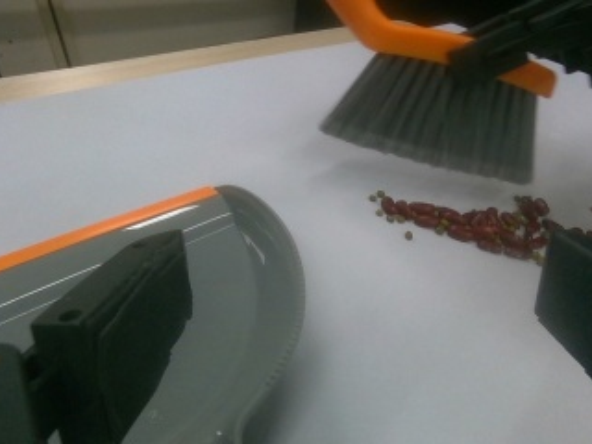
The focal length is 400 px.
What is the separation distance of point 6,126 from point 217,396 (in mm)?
262

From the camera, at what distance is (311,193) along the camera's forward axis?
10.48 inches

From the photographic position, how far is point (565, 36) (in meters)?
0.191

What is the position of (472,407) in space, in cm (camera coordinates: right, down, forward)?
(7.5, 7.9, 16.4)

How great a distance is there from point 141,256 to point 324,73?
1.246 ft

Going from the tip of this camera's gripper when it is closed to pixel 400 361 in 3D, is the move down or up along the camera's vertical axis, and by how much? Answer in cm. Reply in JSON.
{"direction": "down", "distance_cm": 5.6}

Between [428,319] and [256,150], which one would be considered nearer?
[428,319]

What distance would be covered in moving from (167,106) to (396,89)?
0.195 metres

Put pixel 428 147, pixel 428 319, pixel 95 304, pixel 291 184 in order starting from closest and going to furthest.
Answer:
1. pixel 95 304
2. pixel 428 319
3. pixel 428 147
4. pixel 291 184

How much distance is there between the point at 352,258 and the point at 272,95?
8.15 inches

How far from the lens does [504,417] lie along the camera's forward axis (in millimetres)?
162

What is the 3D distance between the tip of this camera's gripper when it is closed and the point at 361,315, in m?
0.093

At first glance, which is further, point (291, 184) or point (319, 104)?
point (319, 104)

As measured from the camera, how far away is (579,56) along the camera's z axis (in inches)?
7.97

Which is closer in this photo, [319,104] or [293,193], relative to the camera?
[293,193]

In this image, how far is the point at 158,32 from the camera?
1.413 metres

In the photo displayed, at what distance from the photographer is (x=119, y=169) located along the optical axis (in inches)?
10.68

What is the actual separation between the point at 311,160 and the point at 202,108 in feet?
0.370

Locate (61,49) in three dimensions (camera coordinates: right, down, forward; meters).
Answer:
(-0.713, -0.529, 1.272)

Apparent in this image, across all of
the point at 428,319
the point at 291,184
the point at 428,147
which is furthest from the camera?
the point at 291,184

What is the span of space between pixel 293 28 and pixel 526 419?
177.5cm

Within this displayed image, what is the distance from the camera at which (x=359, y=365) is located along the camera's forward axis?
17.7 cm

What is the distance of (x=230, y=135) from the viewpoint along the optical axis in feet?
1.027

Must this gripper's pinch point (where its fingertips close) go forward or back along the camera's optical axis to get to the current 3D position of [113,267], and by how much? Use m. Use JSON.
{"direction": "back", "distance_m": 0.032}

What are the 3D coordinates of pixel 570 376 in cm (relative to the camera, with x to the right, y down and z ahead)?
(12.8, 7.2, 17.7)

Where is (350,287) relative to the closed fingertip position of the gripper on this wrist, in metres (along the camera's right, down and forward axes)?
(0.011, 0.027, 0.096)

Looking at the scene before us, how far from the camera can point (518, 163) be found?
24.4 centimetres
